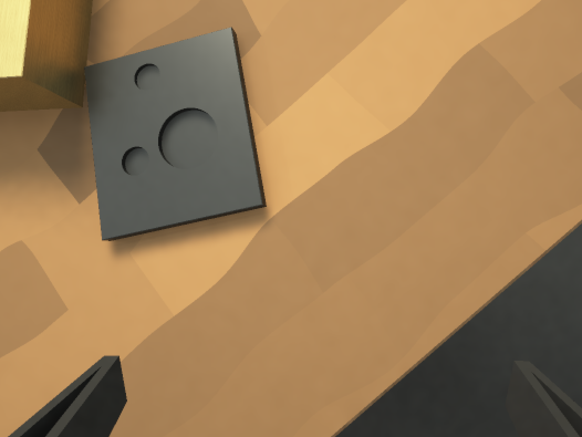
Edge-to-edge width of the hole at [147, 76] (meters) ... 0.02
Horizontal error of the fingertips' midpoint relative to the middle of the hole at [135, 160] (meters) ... 0.17
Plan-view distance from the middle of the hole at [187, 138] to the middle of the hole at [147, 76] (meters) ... 0.05
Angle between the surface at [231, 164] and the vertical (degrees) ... 90
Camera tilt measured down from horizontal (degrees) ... 76
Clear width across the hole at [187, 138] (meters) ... 0.04
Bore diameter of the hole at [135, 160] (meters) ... 0.02
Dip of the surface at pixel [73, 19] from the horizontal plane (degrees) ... 90
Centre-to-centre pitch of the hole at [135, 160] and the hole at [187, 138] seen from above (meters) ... 0.04
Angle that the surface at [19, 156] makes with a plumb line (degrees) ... 90
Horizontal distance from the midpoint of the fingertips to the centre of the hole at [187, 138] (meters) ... 0.15
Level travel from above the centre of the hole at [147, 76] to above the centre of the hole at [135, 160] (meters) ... 0.06
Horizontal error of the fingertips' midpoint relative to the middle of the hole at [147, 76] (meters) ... 0.21
